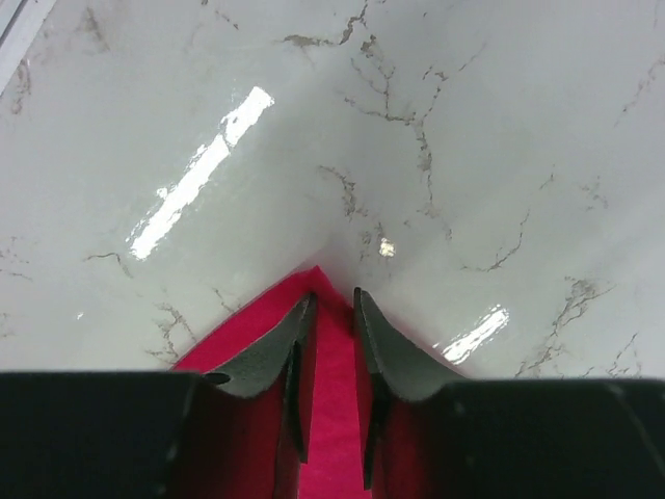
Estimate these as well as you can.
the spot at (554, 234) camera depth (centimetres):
14.8
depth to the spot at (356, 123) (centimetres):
12.9
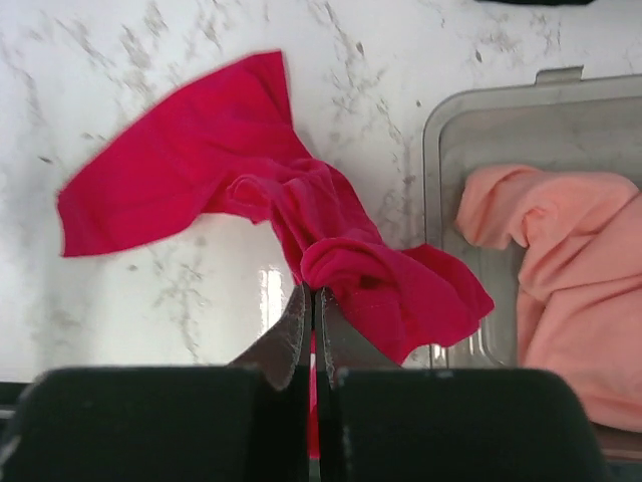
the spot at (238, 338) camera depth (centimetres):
43.5
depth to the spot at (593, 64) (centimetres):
39.6
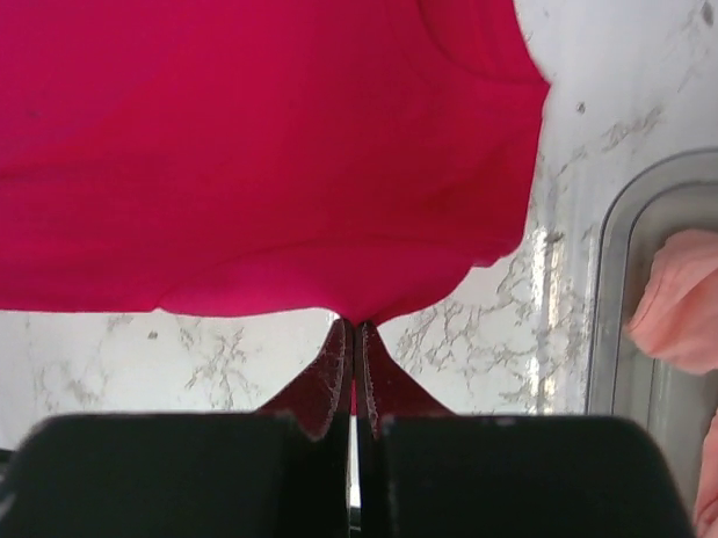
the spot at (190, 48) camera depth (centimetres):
32.6
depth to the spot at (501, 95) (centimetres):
29.2
